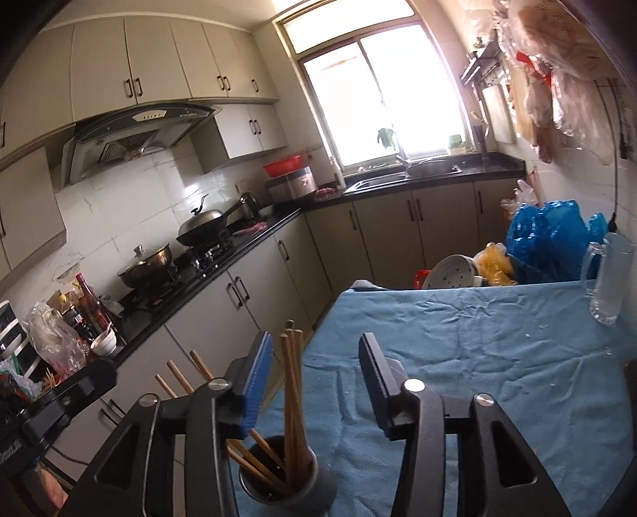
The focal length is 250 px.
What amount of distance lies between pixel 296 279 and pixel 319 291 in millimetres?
299

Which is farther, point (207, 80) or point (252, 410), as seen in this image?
point (207, 80)

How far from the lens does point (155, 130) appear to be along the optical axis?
34.40 inches

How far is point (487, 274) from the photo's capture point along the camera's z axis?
629mm

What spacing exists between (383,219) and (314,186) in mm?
522

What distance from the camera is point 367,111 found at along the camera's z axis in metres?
1.604

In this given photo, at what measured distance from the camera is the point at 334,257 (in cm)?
170.3

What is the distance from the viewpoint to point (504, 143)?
39.82 inches

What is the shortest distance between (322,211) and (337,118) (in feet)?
3.067

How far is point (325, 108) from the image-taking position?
172.6cm

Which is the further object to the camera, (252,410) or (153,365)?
(153,365)

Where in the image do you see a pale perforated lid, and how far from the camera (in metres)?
(450, 273), 0.782 metres

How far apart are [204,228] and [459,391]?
4.041 feet

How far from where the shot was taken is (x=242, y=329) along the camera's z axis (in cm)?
110.0

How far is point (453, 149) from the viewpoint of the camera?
1.426m

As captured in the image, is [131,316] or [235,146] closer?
[131,316]

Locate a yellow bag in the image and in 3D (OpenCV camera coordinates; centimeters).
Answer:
(494, 263), at (58.1, -3.8, 63.1)

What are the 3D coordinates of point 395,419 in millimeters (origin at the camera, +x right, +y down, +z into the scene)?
(27, 49, 68)

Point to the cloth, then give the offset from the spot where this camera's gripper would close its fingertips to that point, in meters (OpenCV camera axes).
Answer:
(478, 338), offset (0.276, 0.071, 0.205)

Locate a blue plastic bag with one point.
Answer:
(553,235)

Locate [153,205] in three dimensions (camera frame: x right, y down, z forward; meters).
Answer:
(-0.969, -0.418, 1.201)
